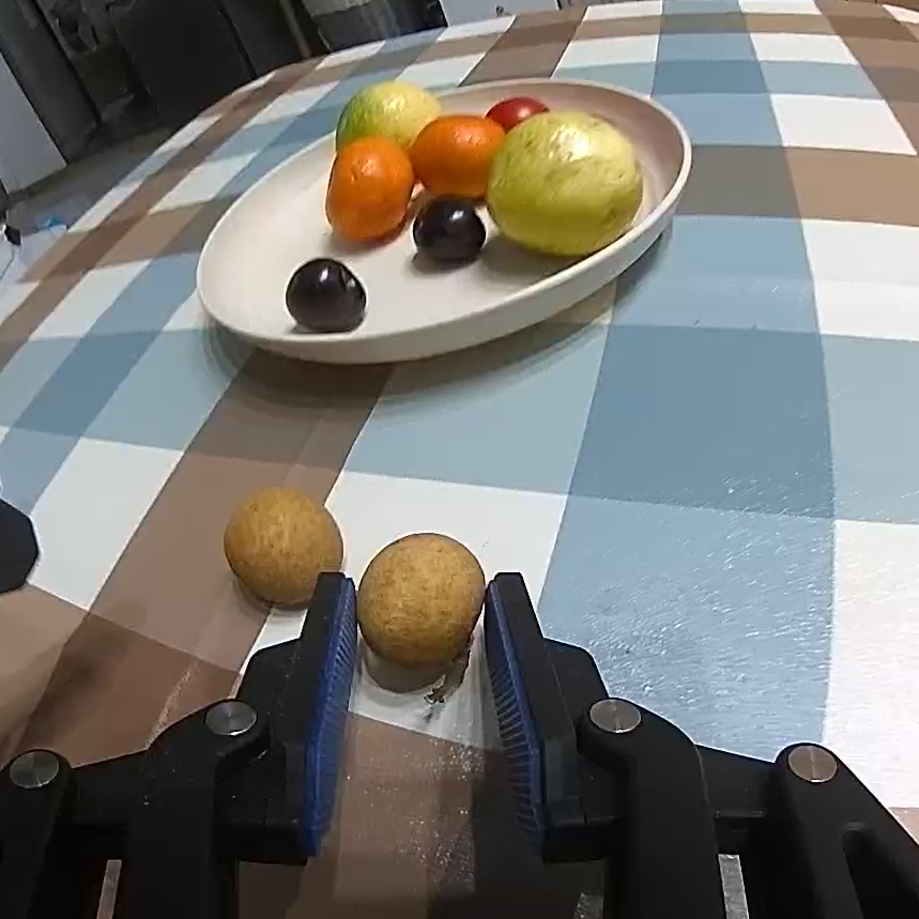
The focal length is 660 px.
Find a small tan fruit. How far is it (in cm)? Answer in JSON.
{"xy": [281, 540], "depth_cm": 14.5}
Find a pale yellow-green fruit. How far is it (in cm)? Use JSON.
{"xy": [567, 178], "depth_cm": 18.2}
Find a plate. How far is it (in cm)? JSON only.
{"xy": [490, 308], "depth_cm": 16.9}
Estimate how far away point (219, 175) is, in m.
0.413
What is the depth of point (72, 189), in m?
2.569
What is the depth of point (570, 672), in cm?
9.0
